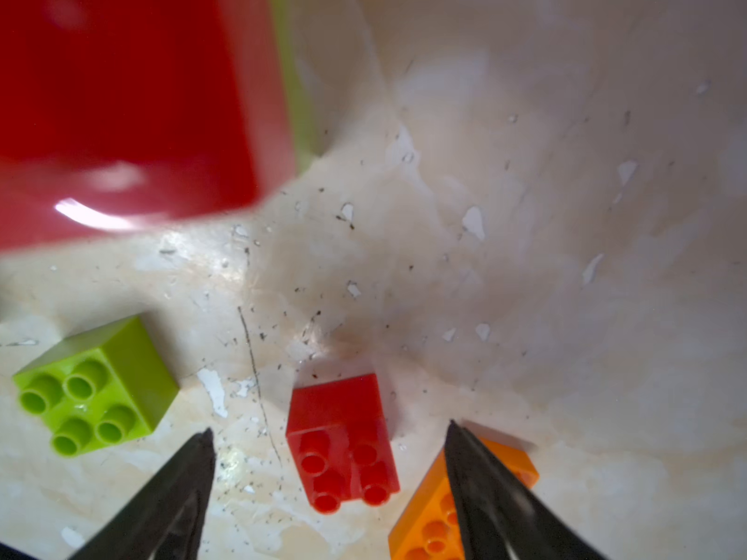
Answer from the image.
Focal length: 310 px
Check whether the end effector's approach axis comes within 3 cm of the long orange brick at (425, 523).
no
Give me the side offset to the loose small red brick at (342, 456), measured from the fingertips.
right: 0.4 cm
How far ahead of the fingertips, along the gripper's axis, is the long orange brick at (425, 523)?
0.7 cm
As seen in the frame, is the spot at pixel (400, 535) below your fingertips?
yes
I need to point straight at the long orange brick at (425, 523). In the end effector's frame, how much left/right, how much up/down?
right: 3.8 cm, then down: 5.1 cm
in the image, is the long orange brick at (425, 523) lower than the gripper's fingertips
yes
